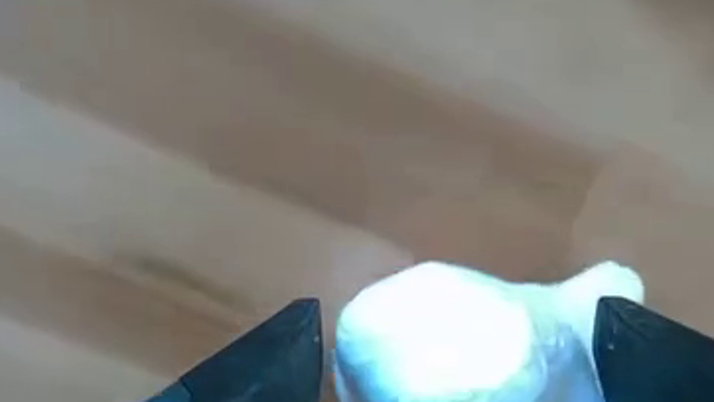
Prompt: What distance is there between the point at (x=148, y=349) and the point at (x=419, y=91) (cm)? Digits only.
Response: 7.8

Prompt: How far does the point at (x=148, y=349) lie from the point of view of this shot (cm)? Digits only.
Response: 13.5

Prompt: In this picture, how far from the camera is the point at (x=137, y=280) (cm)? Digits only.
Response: 13.4

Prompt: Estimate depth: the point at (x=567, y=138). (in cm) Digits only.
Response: 13.7

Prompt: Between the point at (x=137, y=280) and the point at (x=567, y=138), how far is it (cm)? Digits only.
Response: 9.6

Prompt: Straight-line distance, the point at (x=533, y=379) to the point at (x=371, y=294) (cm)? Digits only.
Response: 3.3

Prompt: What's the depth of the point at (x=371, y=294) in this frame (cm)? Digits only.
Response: 12.1

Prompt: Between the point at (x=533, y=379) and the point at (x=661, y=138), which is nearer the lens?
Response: point at (x=533, y=379)

